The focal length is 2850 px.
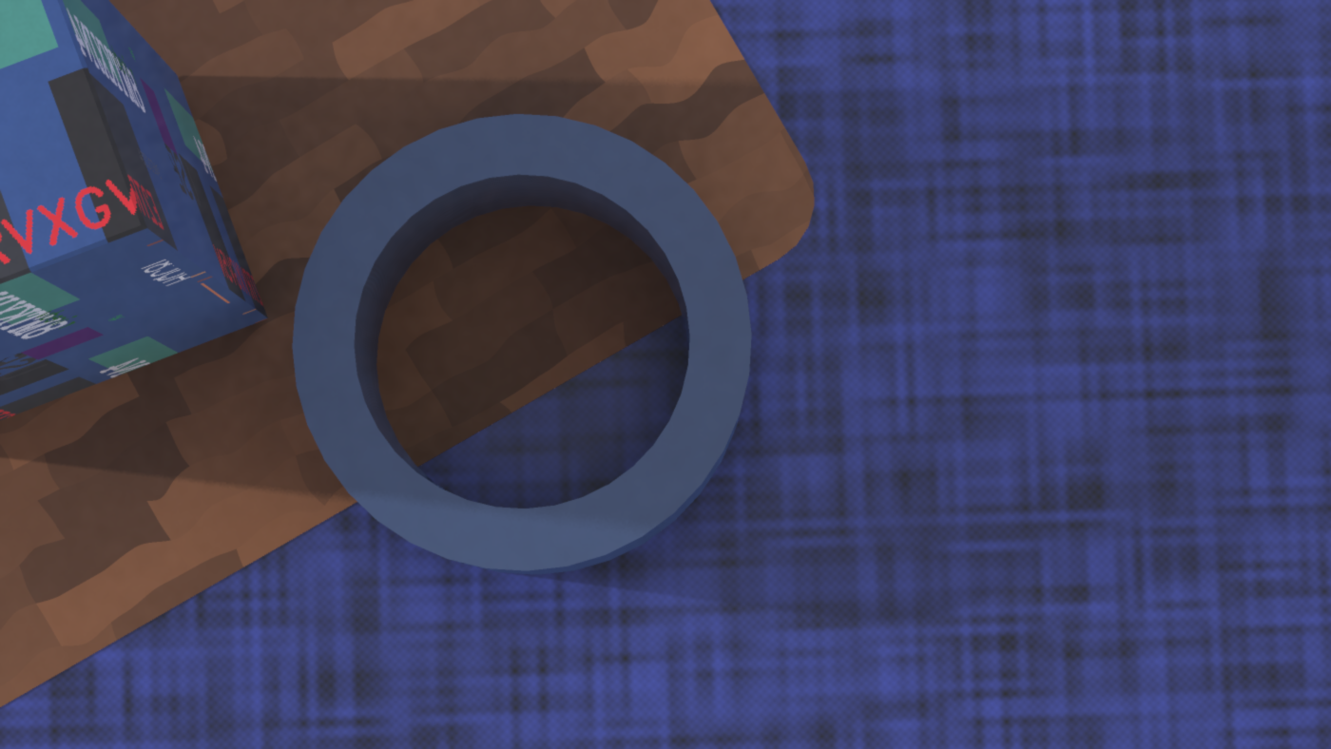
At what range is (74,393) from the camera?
692mm

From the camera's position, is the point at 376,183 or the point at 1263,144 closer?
the point at 376,183

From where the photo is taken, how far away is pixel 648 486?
2.103ft

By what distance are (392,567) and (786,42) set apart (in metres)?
0.160

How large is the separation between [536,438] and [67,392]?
0.114 m

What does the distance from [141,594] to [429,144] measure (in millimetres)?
134

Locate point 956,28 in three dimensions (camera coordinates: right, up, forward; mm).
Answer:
(72, 85, 699)

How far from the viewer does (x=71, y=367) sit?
655 millimetres

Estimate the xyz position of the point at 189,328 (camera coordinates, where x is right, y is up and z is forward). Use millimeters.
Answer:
(-111, 11, 664)

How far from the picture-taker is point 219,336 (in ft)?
2.270

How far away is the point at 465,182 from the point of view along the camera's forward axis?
647 mm

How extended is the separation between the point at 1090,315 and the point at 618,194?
12.6 centimetres

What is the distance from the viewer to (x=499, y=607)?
68.7cm

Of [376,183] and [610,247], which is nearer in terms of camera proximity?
[376,183]

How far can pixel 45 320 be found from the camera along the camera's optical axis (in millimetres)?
587

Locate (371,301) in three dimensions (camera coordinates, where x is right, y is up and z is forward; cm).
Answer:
(-6.9, 1.7, 66.4)

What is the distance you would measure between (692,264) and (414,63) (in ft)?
0.329

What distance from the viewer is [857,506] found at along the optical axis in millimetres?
689

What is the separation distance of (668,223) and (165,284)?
0.117 meters

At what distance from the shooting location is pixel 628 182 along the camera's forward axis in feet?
2.123

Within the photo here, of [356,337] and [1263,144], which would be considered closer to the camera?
[356,337]
